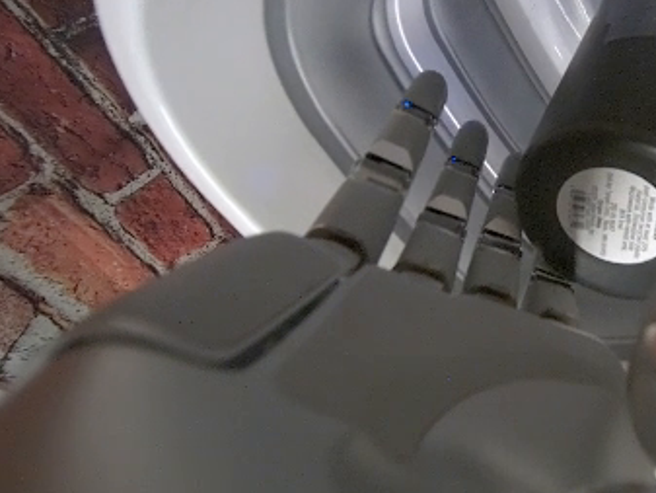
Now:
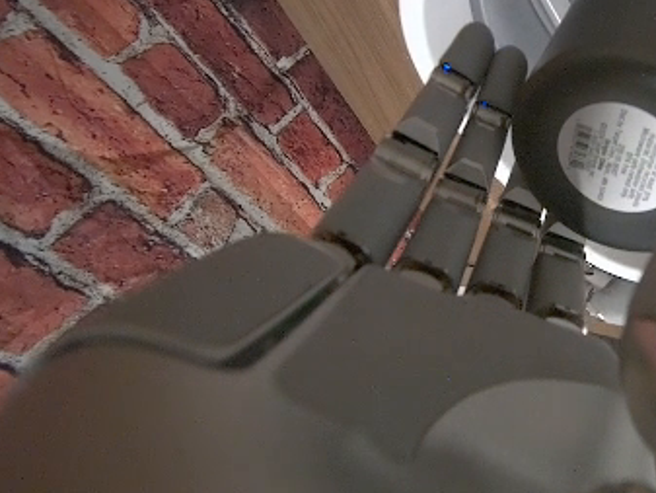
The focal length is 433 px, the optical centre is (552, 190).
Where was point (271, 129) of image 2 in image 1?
[108, 198]
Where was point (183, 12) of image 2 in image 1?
out of view
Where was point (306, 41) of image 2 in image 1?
hidden
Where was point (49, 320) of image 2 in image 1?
out of view
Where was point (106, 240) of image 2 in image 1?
out of view
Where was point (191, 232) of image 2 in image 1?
out of view
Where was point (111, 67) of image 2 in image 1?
out of view
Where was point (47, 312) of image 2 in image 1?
out of view
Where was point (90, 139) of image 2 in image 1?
out of view
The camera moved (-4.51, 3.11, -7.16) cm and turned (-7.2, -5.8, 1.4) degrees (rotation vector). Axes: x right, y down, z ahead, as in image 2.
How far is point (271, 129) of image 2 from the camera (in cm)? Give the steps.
Same point in image 1: (108, 198)
Lens distortion: small
With the camera's turn undone = (108, 198) rotated by (7.2, 5.8, -1.4) degrees = (188, 155)
Parallax in x = 188 − 271 = -83 px
Pixels from centre = 188 − 552 = -364 px
Depth = (focal length × move right − pixels from centre × move ahead) ÷ parallax = (433 × (-4.51) − (-364) × (-7.16)) ÷ (-83) = (-1952.83 − 2606.24) ÷ (-83) = -4559.07 ÷ (-83) = 54.9 cm
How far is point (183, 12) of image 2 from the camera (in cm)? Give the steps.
Same point in image 1: out of view, so can't triangulate
Depth ≈ 46.7 cm
